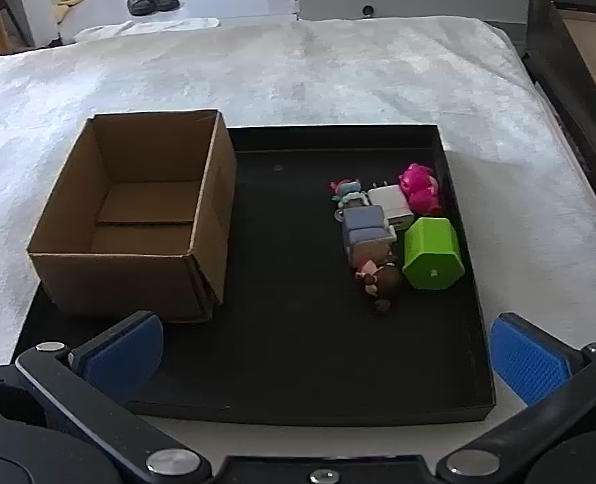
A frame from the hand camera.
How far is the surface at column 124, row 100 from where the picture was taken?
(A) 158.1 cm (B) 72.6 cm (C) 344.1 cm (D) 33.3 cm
(B)

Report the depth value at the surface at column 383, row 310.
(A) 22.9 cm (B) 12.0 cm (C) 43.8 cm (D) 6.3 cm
(C)

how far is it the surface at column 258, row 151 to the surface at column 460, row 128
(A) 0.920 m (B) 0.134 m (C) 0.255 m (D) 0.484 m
(C)

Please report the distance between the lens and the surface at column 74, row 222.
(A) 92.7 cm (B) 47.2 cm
(B)

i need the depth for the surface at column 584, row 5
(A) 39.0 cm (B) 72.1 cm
(B)

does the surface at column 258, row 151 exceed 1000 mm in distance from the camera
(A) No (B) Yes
(A)

